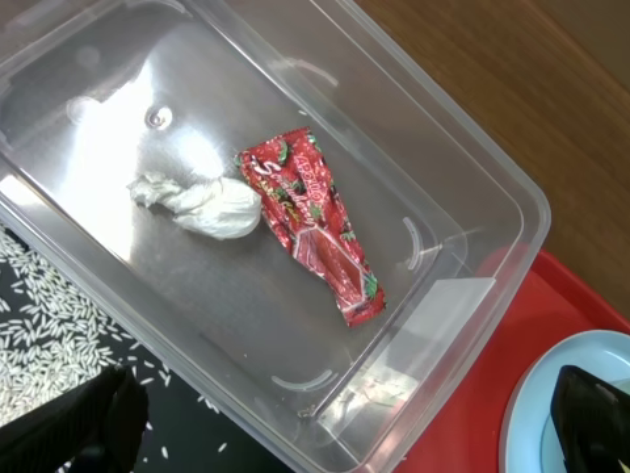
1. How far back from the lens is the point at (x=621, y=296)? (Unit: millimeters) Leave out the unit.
345
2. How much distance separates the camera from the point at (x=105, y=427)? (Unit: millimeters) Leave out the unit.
85
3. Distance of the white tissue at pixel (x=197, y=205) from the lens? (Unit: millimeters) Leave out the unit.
254
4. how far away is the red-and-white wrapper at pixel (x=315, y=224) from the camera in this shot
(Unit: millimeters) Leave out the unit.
284
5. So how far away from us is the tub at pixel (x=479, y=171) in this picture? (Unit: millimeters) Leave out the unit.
235
